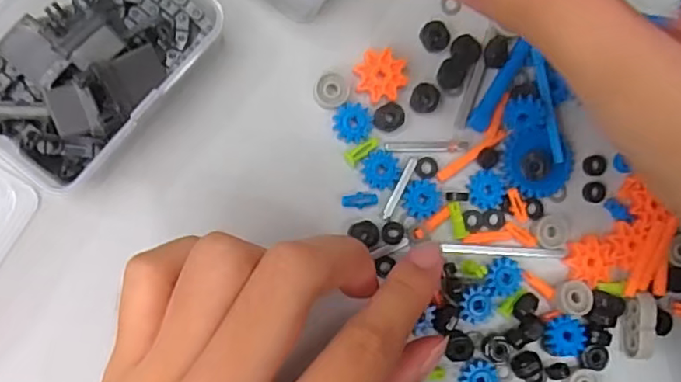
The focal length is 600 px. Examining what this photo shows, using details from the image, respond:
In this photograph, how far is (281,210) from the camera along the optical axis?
207mm

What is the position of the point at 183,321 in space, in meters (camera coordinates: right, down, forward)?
(-0.039, 0.033, 0.151)

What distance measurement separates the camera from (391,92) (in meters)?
0.209

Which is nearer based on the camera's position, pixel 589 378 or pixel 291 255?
pixel 291 255

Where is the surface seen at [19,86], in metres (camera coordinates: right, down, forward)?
(-0.097, -0.032, 0.182)

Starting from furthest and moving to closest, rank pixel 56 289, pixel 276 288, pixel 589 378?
pixel 589 378
pixel 56 289
pixel 276 288

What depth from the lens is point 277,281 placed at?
148 mm

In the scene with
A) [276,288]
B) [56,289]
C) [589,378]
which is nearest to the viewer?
[276,288]

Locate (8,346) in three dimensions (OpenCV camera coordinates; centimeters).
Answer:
(-10.8, 5.1, 19.5)

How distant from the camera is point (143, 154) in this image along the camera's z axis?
0.650ft

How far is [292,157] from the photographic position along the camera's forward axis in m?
0.208

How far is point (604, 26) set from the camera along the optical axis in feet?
0.406

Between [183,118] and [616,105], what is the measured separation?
13.4 centimetres

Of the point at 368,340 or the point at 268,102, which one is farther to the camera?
the point at 268,102

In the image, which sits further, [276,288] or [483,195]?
[483,195]

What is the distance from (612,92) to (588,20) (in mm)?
16

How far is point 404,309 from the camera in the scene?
170 millimetres

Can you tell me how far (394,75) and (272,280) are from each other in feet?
0.306

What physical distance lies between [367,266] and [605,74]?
85 mm

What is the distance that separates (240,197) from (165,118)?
1.41 inches

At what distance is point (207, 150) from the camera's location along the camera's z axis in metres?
0.203

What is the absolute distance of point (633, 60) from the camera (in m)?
0.121

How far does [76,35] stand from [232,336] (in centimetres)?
10.0
